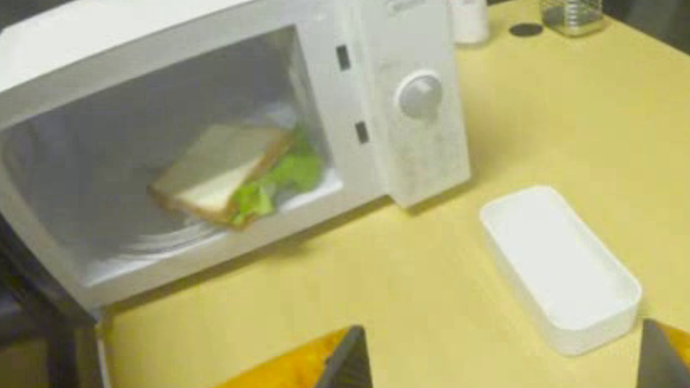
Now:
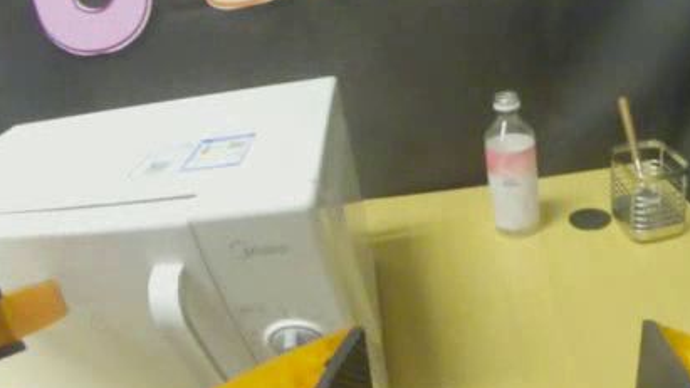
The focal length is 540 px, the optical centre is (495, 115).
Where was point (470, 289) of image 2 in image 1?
[464, 85]
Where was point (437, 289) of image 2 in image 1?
hidden
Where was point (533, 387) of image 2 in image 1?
[554, 131]
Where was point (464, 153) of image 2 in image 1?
out of view
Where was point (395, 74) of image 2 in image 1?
out of view
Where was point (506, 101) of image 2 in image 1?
out of view
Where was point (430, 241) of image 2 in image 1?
hidden
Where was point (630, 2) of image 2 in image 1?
out of view
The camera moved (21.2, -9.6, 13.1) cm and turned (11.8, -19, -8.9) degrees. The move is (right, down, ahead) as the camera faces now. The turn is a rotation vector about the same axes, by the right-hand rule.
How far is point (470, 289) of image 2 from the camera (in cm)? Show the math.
Match in image 1: (464, 85)
Lens distortion: too large to triangulate
Depth by eye ≈ 54.2 cm
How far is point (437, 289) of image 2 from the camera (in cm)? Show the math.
Match in image 1: hidden, so can't triangulate
Depth by eye ≈ 54.7 cm
